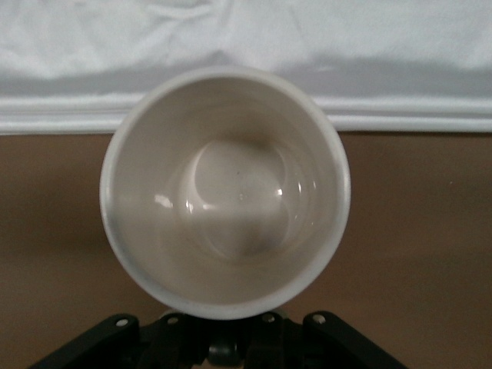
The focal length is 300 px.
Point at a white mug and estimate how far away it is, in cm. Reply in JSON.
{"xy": [226, 177], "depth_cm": 18.8}
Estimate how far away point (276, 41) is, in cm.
24.8
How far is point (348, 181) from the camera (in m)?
0.118
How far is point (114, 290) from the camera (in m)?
0.300
